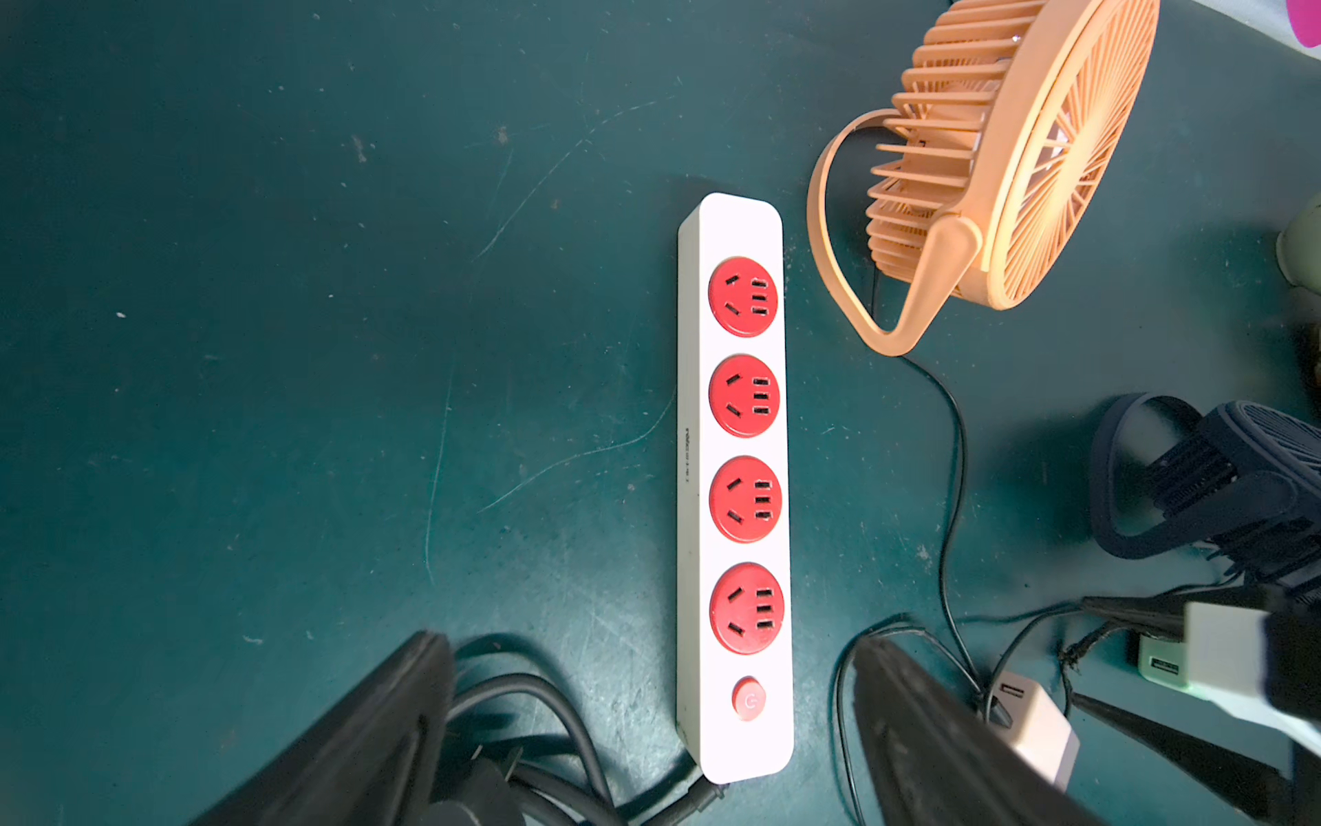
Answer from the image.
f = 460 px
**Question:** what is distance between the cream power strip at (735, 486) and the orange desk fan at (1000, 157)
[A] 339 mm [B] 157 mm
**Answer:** B

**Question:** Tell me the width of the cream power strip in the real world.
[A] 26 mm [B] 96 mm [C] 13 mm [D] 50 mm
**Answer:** D

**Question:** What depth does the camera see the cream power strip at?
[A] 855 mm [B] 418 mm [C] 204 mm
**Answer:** C

